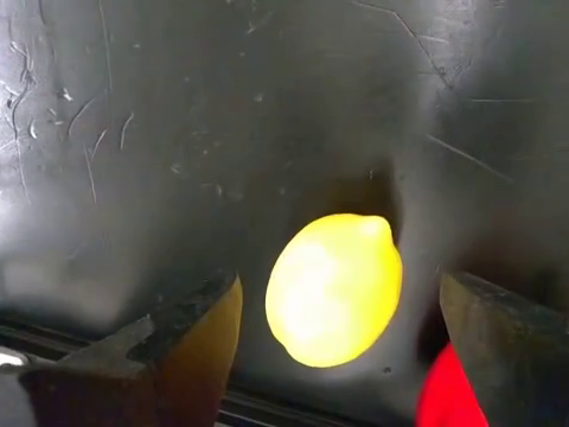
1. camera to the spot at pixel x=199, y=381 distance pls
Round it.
8 centimetres from the camera.
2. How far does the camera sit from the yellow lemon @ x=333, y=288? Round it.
That's 14 centimetres.
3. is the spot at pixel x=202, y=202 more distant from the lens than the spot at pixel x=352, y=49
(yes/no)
yes
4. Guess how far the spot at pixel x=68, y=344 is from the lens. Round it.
Roughly 23 centimetres from the viewpoint.
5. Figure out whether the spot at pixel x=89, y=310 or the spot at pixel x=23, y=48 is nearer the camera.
Should be the spot at pixel x=23, y=48.
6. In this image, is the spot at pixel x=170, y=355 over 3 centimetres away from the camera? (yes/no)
yes
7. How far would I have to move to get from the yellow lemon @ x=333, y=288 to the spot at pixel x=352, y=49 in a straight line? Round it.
approx 9 centimetres
